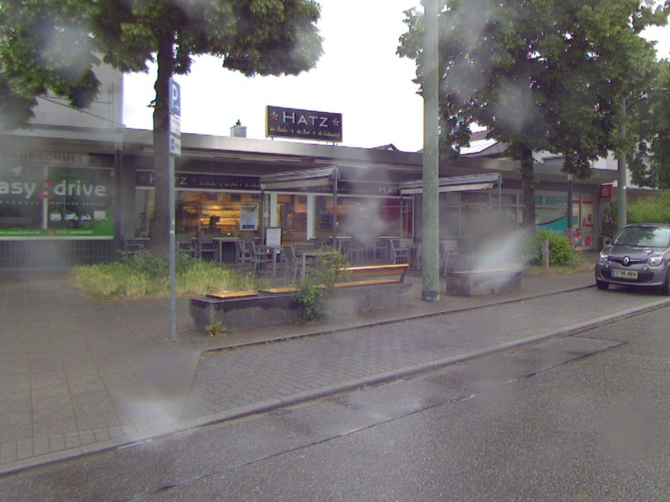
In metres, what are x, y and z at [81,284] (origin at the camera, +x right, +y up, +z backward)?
(-5.17, -0.63, -13.07)

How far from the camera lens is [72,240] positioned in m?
18.7

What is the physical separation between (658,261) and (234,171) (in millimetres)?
13549

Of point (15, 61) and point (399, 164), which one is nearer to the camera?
point (15, 61)

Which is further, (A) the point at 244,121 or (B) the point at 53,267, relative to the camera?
(A) the point at 244,121

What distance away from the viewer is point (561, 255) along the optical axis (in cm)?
1898

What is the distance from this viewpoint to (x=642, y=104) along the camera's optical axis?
2368 cm

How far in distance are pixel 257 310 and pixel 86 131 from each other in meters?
11.1

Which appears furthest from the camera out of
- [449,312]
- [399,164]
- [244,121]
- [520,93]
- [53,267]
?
[244,121]

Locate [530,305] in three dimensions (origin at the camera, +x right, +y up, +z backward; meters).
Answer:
(3.56, -0.96, -10.75)

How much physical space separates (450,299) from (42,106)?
13.3m

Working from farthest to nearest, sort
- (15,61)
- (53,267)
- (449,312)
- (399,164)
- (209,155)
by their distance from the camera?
1. (399,164)
2. (209,155)
3. (53,267)
4. (15,61)
5. (449,312)

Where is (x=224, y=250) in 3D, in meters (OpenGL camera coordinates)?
(-3.65, 0.05, -20.70)

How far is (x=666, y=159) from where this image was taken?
2306cm

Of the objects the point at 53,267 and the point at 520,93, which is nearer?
the point at 53,267

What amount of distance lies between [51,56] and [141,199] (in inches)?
395

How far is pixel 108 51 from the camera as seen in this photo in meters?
11.6

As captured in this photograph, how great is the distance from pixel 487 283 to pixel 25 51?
9.90 meters

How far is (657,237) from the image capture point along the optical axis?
13448mm

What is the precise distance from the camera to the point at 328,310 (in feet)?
31.3

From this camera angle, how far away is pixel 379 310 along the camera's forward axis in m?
10.0

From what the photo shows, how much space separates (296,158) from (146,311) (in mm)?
12120

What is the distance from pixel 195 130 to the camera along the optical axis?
735 inches
